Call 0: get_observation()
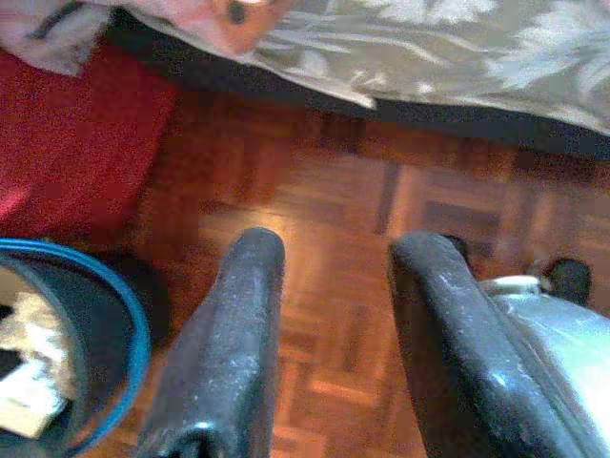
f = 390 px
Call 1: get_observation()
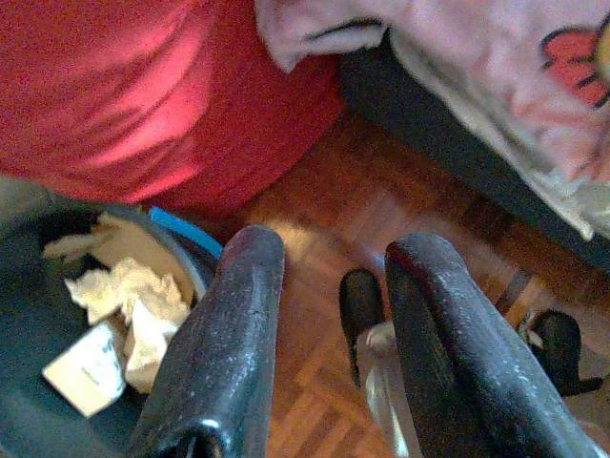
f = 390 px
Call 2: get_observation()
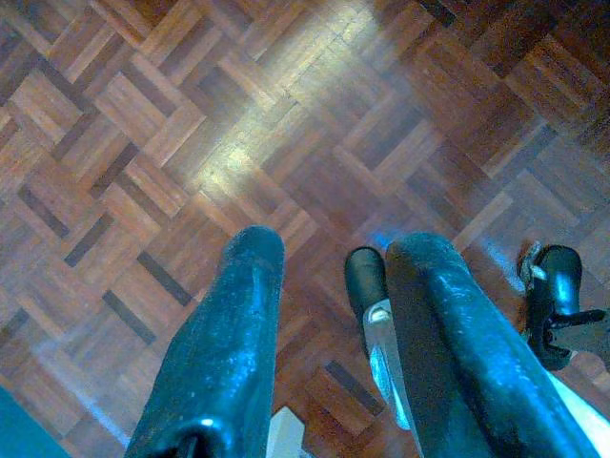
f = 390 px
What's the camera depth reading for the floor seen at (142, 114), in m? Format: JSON {"estimate_m": 0.681}
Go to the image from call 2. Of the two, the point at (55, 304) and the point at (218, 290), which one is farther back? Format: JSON {"estimate": "point at (55, 304)"}
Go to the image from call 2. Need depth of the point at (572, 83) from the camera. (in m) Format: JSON {"estimate_m": 0.626}
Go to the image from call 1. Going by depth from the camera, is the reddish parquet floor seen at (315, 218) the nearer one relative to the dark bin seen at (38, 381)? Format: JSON {"estimate": false}
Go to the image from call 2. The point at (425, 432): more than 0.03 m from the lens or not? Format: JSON {"estimate": true}
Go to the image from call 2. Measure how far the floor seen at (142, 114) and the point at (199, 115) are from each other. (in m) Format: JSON {"estimate_m": 0.106}
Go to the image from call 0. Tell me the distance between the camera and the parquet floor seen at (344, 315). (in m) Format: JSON {"estimate_m": 0.679}
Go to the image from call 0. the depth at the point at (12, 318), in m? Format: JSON {"estimate_m": 0.570}
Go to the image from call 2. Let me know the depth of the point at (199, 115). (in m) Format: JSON {"estimate_m": 0.672}
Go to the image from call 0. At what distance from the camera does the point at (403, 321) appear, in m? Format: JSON {"estimate_m": 0.088}
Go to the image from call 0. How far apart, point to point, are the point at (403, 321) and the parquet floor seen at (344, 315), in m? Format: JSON {"estimate_m": 0.608}
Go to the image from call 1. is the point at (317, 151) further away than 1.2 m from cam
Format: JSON {"estimate": false}
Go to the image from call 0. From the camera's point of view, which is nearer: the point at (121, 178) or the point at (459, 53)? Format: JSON {"estimate": "point at (459, 53)"}
